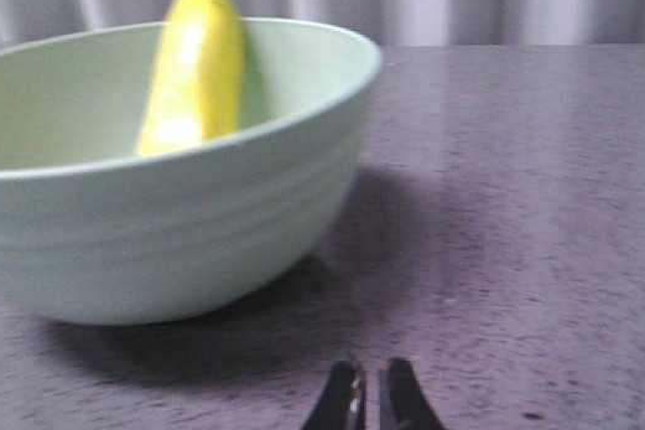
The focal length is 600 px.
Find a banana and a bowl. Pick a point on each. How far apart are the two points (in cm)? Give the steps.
Banana: pixel (196, 77), depth ≈ 28.9 cm
Bowl: pixel (86, 232), depth ≈ 17.6 cm
Difference in the image plane ≈ 7.5 cm
Depth difference = 28.9 - 17.6 = 11.3 cm
Distance = √(difference in the image plane² + depth difference²) = √(7.5² + 11.3²) = 13.6 cm
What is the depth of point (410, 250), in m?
0.29
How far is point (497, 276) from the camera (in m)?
0.27
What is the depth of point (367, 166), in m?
0.38
